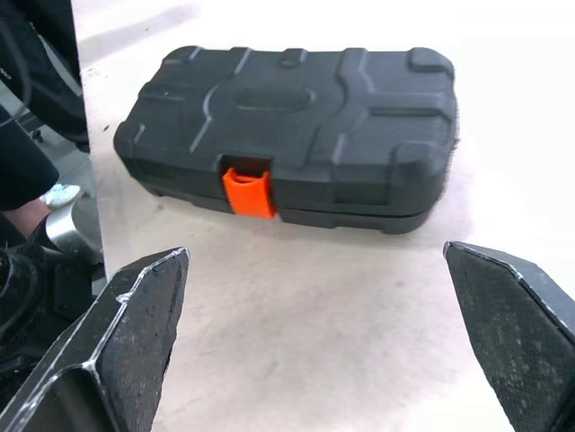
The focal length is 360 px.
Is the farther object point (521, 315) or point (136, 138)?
point (136, 138)

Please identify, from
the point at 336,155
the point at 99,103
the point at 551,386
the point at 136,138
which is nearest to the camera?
the point at 551,386

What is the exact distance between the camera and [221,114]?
241 millimetres

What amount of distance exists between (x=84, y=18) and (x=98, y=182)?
1.033ft

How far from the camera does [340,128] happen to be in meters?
0.210

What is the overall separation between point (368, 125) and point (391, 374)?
0.137 metres

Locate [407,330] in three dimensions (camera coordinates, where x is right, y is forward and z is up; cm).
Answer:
(6.7, 18.9, -6.2)

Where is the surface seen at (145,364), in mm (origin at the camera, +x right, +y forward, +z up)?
(-27, 70, -30)

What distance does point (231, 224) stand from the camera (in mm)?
254

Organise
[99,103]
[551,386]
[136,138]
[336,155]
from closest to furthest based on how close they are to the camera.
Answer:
[551,386] < [336,155] < [136,138] < [99,103]

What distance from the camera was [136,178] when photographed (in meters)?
0.267

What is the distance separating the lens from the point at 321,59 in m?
0.250

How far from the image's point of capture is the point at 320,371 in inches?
7.61

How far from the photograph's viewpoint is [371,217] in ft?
0.692

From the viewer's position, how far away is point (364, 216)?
212 mm

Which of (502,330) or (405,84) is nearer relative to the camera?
(502,330)

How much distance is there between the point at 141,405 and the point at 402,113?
7.75 inches

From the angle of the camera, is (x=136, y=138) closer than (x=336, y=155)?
No

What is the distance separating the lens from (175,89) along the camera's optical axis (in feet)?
0.875

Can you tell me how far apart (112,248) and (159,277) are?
0.769 ft

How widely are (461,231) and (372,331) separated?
77 millimetres

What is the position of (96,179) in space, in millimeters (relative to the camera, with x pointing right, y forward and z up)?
(-178, 335, 35)

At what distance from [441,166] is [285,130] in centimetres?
9.3
